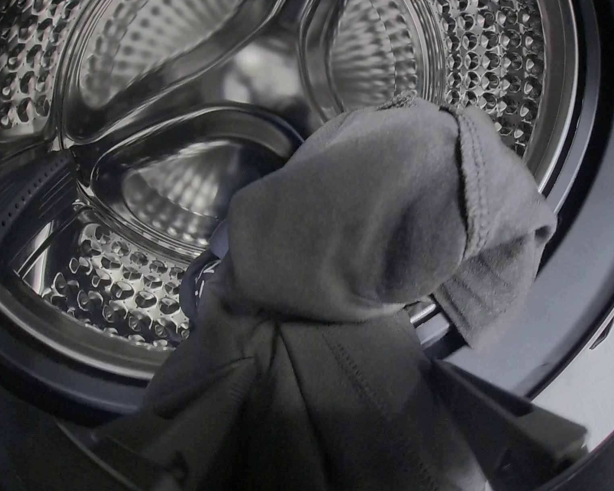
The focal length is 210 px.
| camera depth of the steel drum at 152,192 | 23.9cm |
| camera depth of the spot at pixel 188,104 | 18.7cm |
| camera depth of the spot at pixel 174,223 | 27.6cm |
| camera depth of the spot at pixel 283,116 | 21.8cm |
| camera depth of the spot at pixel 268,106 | 20.8cm |
